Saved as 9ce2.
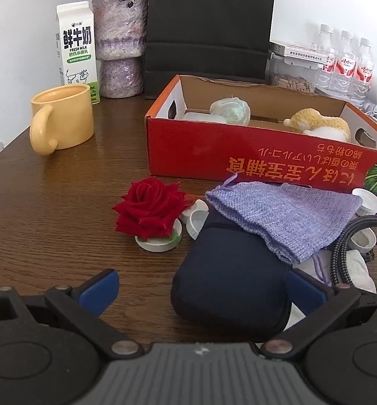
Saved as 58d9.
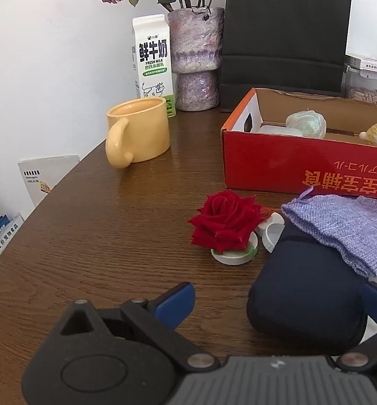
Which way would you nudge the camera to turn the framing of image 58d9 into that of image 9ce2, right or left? right
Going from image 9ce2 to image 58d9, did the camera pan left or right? left
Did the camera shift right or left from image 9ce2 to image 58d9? left
